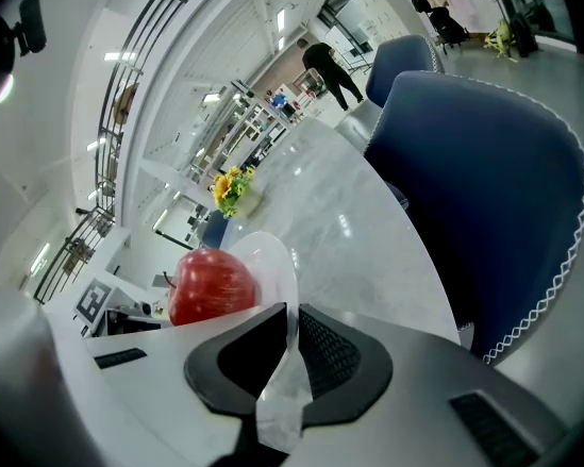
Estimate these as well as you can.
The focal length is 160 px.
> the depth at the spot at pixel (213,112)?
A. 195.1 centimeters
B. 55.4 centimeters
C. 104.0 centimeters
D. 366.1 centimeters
A
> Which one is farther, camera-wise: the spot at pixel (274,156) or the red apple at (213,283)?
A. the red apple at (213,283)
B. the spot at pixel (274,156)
B
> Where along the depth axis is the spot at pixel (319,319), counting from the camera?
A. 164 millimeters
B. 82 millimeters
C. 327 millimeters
B
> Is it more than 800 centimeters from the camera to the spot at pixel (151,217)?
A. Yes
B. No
B
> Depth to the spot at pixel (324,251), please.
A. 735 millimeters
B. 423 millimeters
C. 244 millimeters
C
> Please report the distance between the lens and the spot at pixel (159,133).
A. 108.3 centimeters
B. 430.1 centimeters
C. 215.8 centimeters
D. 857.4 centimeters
C
